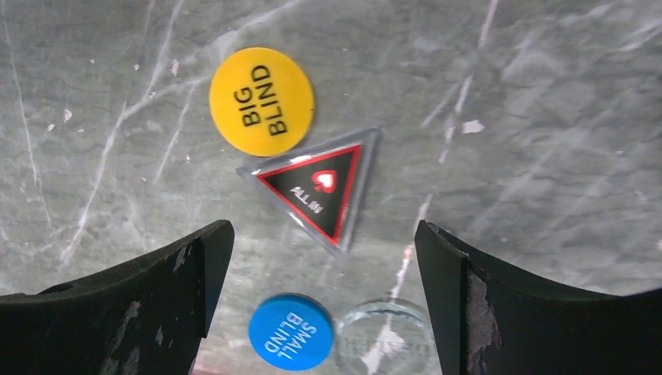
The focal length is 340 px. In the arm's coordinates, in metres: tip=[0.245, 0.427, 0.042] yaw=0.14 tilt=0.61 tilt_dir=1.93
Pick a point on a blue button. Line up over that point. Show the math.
Blue button: at (290, 327)
Where the gripper would land: (332, 211)
Offset right in the picture ≈ -0.025 m
Offset up in the picture ≈ -0.073 m
Picture right, in the arm's axes = (cos(yaw), sin(yaw)) = (cos(0.14), sin(0.14)) = (0.990, 0.140)
Picture up, in the arm's axes = (-sin(yaw), cos(yaw)) = (-0.140, 0.990)
Move = offset right × picture right + offset up × picture up = -0.025 × (0.990, 0.140) + (-0.073) × (-0.140, 0.990) = (-0.015, -0.076) m
Target = tip + move = (0.245, 0.427) + (-0.015, -0.076) = (0.230, 0.351) m
Length of the move = √((-0.015)² + (-0.076)²) = 0.077 m
Lined up before the move (within 0.02 m)? 0.077 ≥ 0.02, so no
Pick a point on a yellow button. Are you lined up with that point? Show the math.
Yellow button: at (261, 90)
Where the gripper would land: (332, 211)
Offset right in the picture ≈ -0.033 m
Offset up in the picture ≈ 0.059 m
Picture right, in the arm's axes = (cos(yaw), sin(yaw)) = (cos(0.14), sin(0.14)) = (0.990, 0.140)
Picture up, in the arm's axes = (-sin(yaw), cos(yaw)) = (-0.140, 0.990)
Move = offset right × picture right + offset up × picture up = -0.033 × (0.990, 0.140) + 0.059 × (-0.140, 0.990) = (-0.041, 0.054) m
Target = tip + move = (0.245, 0.427) + (-0.041, 0.054) = (0.204, 0.481) m
Length of the move = √((-0.041)² + 0.054²) = 0.068 m
Lined up (within 0.02 m)? 0.068 ≥ 0.02, so no
